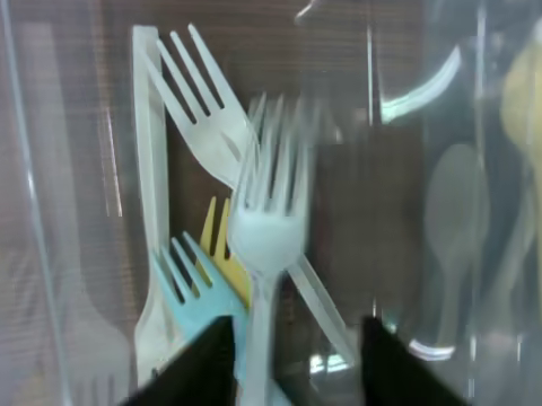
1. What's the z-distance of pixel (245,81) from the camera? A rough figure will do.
About 16cm.
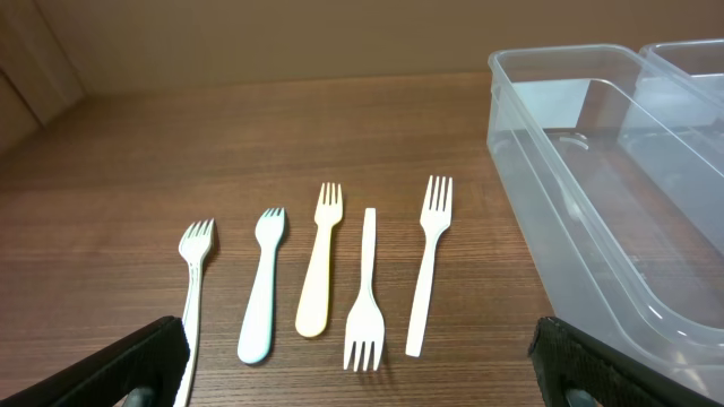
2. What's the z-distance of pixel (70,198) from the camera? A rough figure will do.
About 41cm.
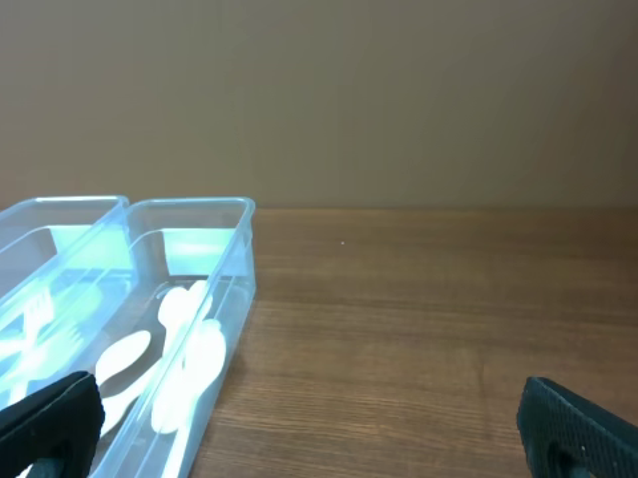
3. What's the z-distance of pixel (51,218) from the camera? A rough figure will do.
About 47cm.
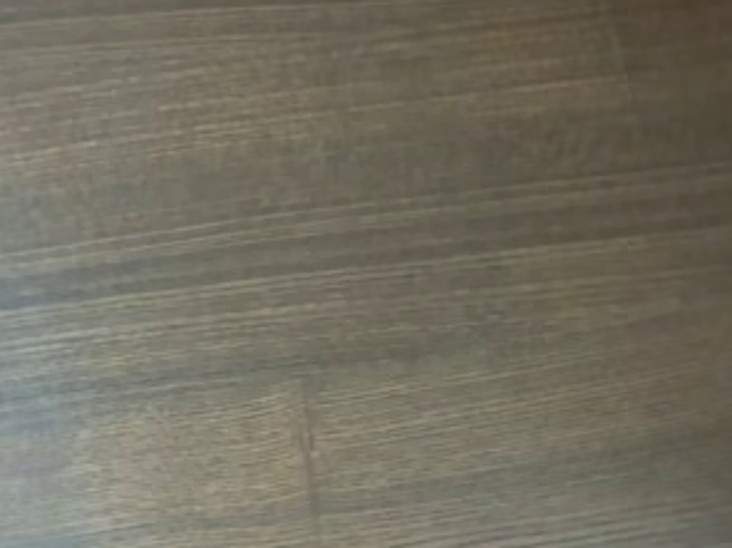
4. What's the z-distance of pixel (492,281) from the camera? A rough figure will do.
About 35cm.
